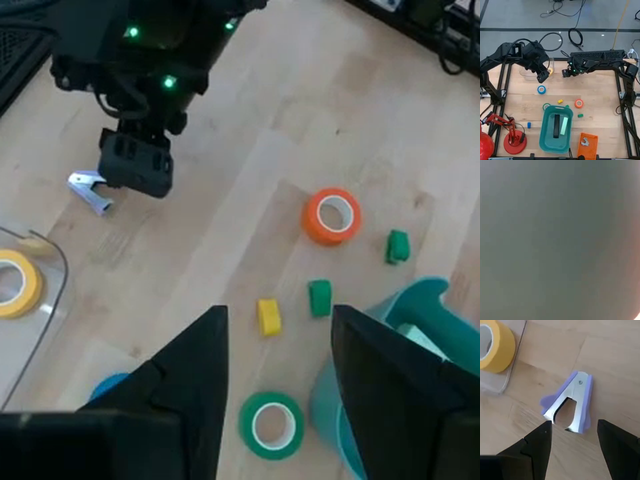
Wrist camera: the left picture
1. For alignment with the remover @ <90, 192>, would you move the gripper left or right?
left
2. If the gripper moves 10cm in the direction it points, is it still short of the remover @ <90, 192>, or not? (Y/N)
Y
